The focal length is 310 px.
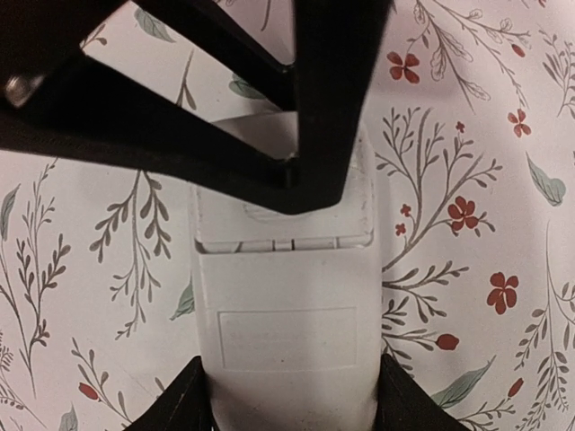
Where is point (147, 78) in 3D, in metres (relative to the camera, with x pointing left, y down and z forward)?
(0.055, -0.052, 0.102)

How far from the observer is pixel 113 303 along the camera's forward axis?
0.324 feet

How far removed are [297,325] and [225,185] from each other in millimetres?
43

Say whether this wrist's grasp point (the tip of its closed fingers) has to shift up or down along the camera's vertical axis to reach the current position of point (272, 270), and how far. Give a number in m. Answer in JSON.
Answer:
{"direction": "up", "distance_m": 0.038}

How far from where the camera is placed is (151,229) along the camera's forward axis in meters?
0.100

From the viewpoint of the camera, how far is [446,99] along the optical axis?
9.9 centimetres

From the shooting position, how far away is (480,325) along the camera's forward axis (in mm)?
94

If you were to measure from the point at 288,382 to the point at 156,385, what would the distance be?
57 millimetres

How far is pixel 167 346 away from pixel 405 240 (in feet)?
0.299

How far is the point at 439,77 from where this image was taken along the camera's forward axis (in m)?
0.099

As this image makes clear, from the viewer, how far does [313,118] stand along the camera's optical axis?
44mm

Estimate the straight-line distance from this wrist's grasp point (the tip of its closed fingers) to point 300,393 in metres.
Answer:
0.016

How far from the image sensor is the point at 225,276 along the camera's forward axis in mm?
80

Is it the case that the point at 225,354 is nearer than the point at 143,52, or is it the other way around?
the point at 225,354

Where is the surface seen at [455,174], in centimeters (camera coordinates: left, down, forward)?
(-5.9, -1.4, 9.7)

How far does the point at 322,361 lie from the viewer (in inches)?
3.06

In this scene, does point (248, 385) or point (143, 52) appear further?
point (143, 52)

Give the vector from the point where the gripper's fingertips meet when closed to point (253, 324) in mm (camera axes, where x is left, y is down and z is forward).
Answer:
(11, -23, -14)

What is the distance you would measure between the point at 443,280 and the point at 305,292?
52 mm

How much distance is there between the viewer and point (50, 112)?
0.033 metres

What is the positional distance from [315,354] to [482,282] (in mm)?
67

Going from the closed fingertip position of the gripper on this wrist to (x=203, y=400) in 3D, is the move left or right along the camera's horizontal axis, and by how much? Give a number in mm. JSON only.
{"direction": "left", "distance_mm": 28}

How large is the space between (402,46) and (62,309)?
0.173 m

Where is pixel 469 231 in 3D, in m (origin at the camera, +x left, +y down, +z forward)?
(-0.064, 0.006, 0.096)

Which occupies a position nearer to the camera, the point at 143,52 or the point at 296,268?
the point at 296,268
